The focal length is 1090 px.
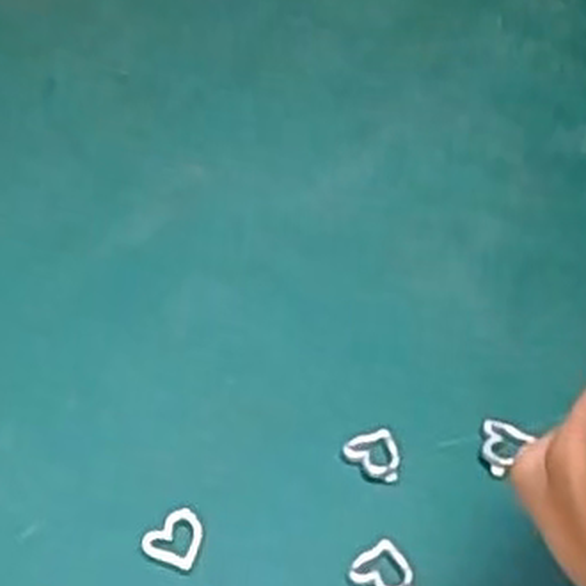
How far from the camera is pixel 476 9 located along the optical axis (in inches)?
18.16

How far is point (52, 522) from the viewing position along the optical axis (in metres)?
0.296

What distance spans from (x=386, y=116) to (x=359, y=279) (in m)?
0.083

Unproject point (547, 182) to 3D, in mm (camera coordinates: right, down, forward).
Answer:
(89, -39, 383)

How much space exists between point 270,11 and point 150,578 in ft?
0.849

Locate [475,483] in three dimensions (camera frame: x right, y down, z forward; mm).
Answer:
(49, 51, 302)

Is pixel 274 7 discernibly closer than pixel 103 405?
No

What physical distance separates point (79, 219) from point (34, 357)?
0.061m

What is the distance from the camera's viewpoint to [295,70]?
16.87 inches

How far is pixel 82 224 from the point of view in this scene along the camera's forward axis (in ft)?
1.227

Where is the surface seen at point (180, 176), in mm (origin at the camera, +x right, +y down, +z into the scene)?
(-41, -42, 388)

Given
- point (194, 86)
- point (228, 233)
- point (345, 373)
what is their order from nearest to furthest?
1. point (345, 373)
2. point (228, 233)
3. point (194, 86)

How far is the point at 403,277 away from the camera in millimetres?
355

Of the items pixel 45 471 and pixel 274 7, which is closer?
pixel 45 471

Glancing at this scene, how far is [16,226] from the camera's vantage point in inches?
14.73

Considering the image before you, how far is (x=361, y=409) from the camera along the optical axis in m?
0.319

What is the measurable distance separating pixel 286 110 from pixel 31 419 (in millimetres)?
159

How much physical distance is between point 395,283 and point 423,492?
0.079 m

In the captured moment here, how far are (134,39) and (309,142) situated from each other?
0.102m

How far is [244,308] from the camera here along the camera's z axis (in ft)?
1.134

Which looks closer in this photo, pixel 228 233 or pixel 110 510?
pixel 110 510

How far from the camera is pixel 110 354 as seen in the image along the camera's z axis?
0.336 metres

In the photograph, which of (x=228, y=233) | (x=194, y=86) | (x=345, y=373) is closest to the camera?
(x=345, y=373)
